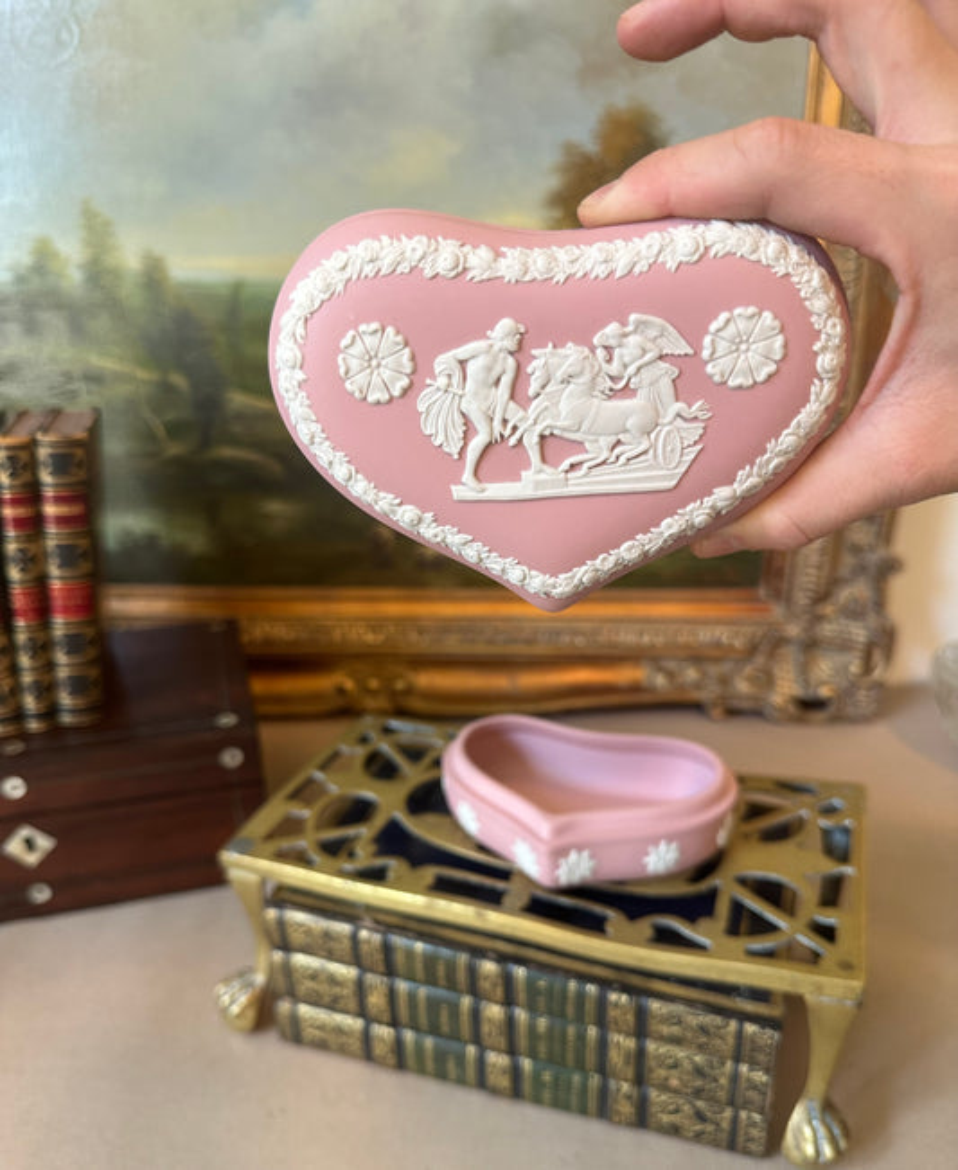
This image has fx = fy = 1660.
proximity winner the pink heart-shaped trinket box lid located at 556,383 vs the faux book spine located at 527,987: The pink heart-shaped trinket box lid
farthest of the surface at 487,809 and the white relief horse located at 599,414: The surface at 487,809
the surface at 58,572 depth estimate: 54.0 cm
real distance the faux book spine located at 527,987 to the white relief horse located at 599,414: 18.9 cm
measured depth of the surface at 338,987: 47.6 cm
the pink heart-shaped trinket box lid located at 556,383 to the surface at 205,486 straight line: 31.6 cm
lens-to-surface at 205,486 distance: 61.9 cm
